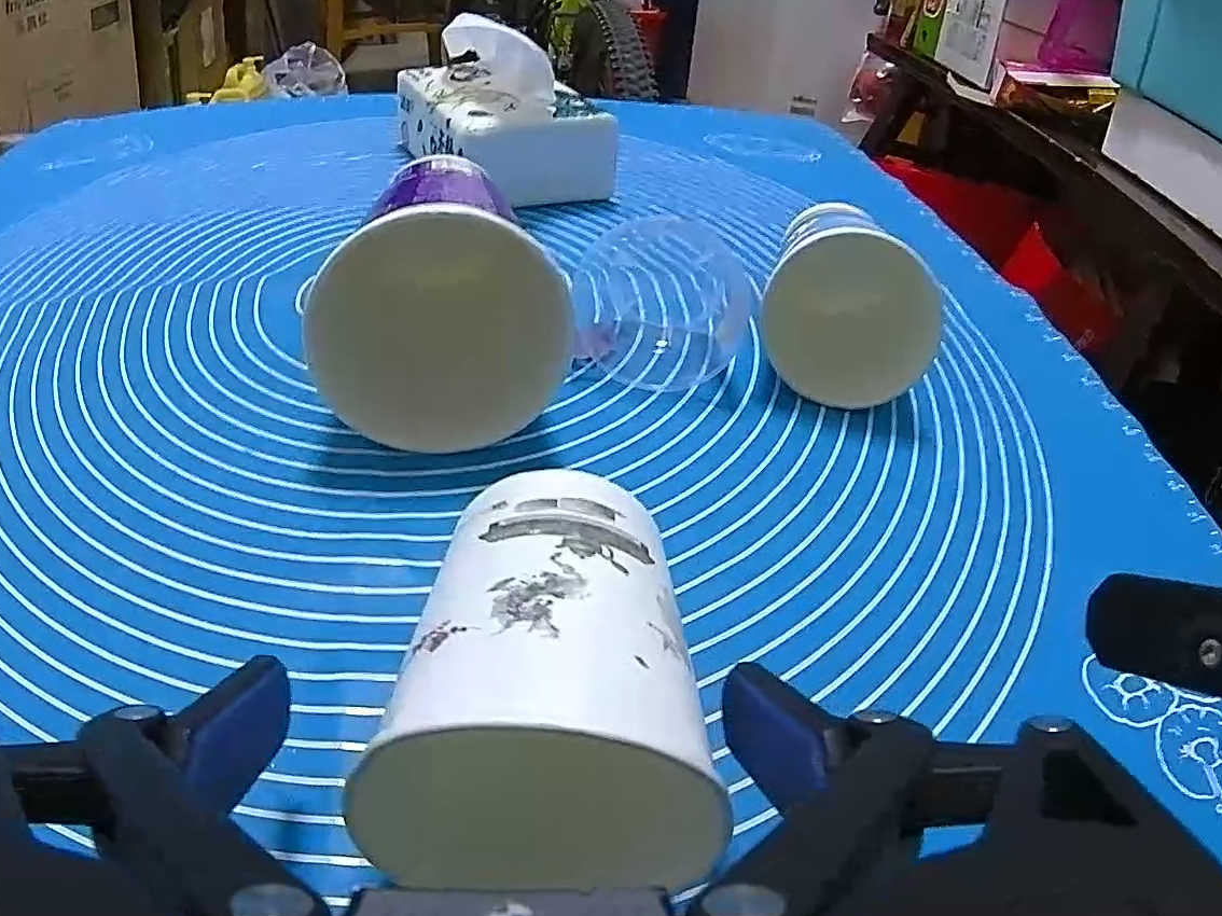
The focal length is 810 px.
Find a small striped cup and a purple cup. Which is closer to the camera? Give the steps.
Small striped cup: pixel (852, 315), depth ~ 26.5 cm
Purple cup: pixel (441, 315), depth ~ 22.8 cm
Comparison: 22.8 < 26.5
Closer to the camera: purple cup
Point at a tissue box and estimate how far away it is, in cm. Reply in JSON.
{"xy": [511, 137], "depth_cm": 37.6}
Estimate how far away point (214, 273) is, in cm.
34.6
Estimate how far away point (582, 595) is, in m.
0.136
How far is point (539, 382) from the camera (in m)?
0.243
